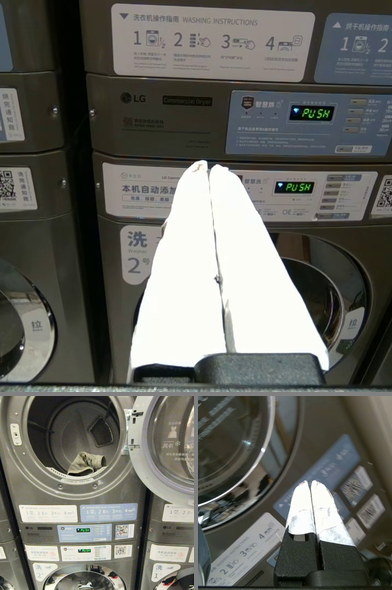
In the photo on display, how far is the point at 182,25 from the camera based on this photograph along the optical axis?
0.501 m

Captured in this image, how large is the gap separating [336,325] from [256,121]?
0.559m

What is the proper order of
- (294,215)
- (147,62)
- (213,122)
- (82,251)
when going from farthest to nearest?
(82,251) → (294,215) → (213,122) → (147,62)

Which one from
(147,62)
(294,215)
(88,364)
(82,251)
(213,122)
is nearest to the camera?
(147,62)

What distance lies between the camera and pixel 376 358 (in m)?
0.974

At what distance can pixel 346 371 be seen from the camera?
95.9 cm

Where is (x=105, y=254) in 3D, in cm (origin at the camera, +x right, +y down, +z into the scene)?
(-18.7, 12.1, 72.3)

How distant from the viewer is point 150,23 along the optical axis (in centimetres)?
49.7

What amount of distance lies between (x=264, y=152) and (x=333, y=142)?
115 millimetres

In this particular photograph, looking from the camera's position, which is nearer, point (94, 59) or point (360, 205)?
point (94, 59)

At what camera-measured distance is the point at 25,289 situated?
0.734 m

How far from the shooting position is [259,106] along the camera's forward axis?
0.564 meters

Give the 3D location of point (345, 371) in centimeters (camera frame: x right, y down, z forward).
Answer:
(39.7, 46.5, 95.7)

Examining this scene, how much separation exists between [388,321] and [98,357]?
75.1cm

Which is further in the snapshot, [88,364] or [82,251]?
[88,364]

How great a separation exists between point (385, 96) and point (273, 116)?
0.178m

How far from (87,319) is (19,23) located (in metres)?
0.641

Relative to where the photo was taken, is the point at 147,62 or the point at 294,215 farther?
the point at 294,215

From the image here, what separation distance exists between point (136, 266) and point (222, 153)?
29.3 cm

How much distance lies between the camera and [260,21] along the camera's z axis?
505 millimetres

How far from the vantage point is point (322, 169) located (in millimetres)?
630

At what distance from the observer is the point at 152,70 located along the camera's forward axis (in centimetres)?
53.0

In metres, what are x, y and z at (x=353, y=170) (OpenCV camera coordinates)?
(0.274, -0.044, 0.639)
